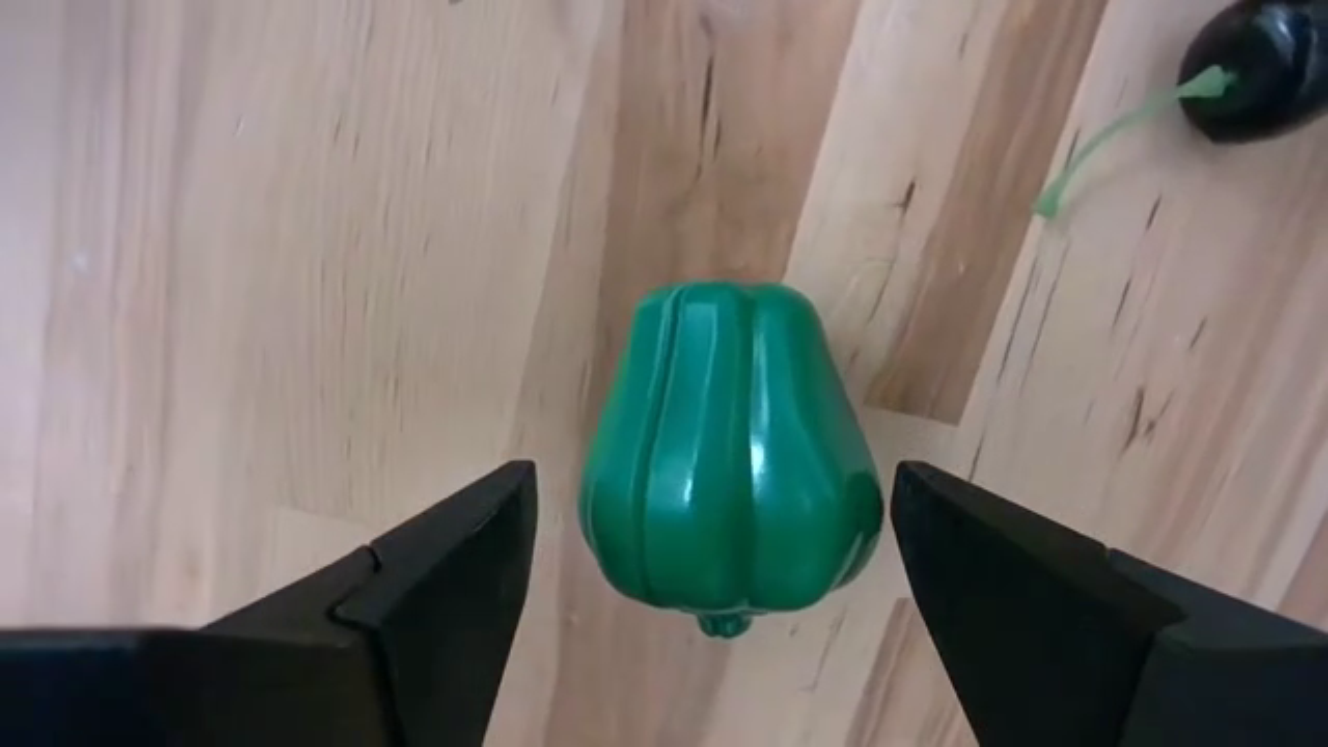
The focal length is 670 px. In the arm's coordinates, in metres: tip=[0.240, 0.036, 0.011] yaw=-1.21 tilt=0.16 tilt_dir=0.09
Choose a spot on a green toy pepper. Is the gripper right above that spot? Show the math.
Green toy pepper: pixel (725, 488)
Where the gripper would land: (730, 496)
Error right in the image: about -0.003 m
Error up in the image: about 0.007 m
Image right, in the arm's axes = (cos(yaw), sin(yaw)) = (cos(-1.21), sin(-1.21)) = (0.353, -0.936)
Image up, in the arm's axes = (-sin(yaw), cos(yaw)) = (0.936, 0.353)
Move = error right * image right + error up * image up = -0.003 * (0.353, -0.936) + 0.007 * (0.936, 0.353) = (0.005, 0.005) m
Target = tip + move = (0.240, 0.036) + (0.005, 0.005) = (0.245, 0.041) m
Length of the move = sqrt(0.005^2 + 0.005^2) = 0.007 m
Lined up (within 0.02 m)? 0.007 < 0.02, so yes
